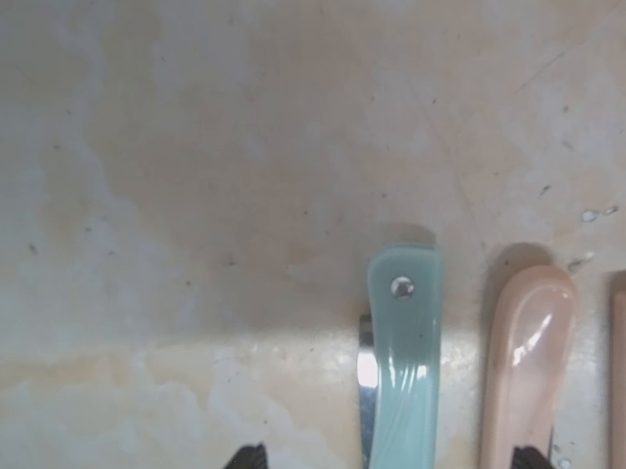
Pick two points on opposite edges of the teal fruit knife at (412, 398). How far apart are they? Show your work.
True span: about 2.0 cm
Endpoints: (374, 397), (438, 399)
Apparent span = sqrt((438 - 374)^2 + (399 - 397)^2) = 64 px
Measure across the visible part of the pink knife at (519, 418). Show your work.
True span: about 2.1 cm
Endpoints: (482, 411), (553, 426)
Apparent span = sqrt((553 - 482)^2 + (426 - 411)^2) = 73 px
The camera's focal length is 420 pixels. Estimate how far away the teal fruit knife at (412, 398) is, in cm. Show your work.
Depth = focal length * true span / apparent span = 420 * 2.0 / 64 = 13.1 cm
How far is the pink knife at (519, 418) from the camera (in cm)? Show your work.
Depth = focal length * true span / apparent span = 420 * 2.1 / 73 = 12.1 cm
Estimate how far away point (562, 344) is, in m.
0.122
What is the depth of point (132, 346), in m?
0.128
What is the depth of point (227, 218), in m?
0.120
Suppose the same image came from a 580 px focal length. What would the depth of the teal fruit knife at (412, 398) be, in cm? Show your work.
Depth = focal length * true span / apparent span = 580 * 2.0 / 64 = 18.1 cm
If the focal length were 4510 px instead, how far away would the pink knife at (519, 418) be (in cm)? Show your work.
Depth = focal length * true span / apparent span = 4510 * 2.1 / 73 = 129.7 cm
